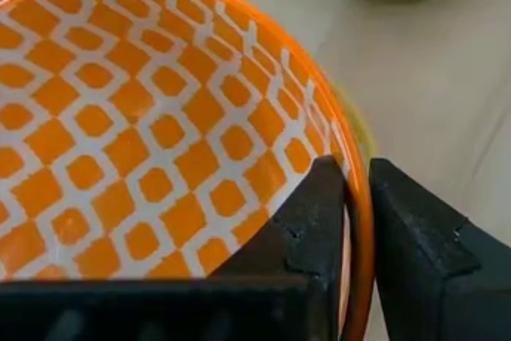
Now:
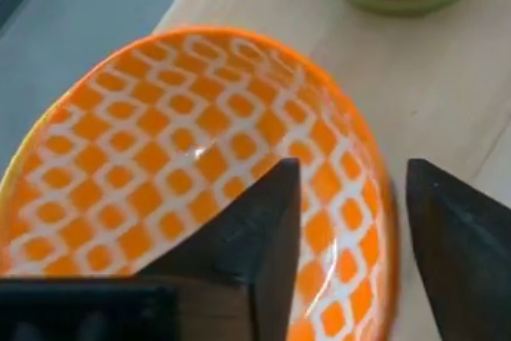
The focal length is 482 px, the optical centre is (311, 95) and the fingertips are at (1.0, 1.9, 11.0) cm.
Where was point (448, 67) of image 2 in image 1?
[451, 48]
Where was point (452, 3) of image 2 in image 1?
out of view
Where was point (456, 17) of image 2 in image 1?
out of view
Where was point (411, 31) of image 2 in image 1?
[412, 17]
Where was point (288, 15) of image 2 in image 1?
[294, 11]
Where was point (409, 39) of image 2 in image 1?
[412, 24]
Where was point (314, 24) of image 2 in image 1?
[319, 18]
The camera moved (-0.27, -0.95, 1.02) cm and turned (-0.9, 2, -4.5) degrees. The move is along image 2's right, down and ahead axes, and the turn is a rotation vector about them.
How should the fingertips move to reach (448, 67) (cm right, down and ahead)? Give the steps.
In image 1: (451, 48)
Lens distortion: small
Corrected for the turn = (451, 48) rotated by (0.9, -2, 4.5) degrees = (437, 51)
Disparity in y = 51 - 67 = -16 px
Pixels from centre = 51 - 95 = -44 px
Depth = (focal length * move down - pixels from centre * move ahead) / disparity = (482 * (-0.95) - (-44) * 1.02) / (-16) = (-457.9 - (-44.88)) / (-16) = -413.02 / (-16) = 25.8 cm
Right of the camera = (x - centre x) * depth / focal length = (448 - 311) * 25.8 / 482 = 7.3 cm
Down from the camera = (y - centre y) * depth / focal length = (67 - 95) * 25.8 / 482 = -1.5 cm
From the fingertips = (right, down, depth) - fingertips = (7.3, -1.5, 25.8) - (1.0, 1.9, 11.0) = (6.3, -3.4, 14.8) cm
Between the fingers? no
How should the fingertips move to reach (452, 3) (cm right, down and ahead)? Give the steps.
In image 1: out of view, so can't triangulate
Depth by eye: about 25.7 cm
Right of the camera = (x - centre x) * depth / focal length = (452 - 311) * 25.7 / 482 = 7.5 cm
Down from the camera = (y - centre y) * depth / focal length = (3 - 95) * 25.7 / 482 = -4.9 cm
From the fingertips = (right, down, depth) - fingertips = (7.5, -4.9, 25.7) - (1.0, 1.9, 11.0) = (6.5, -6.8, 14.7) cm
Between the fingers? no
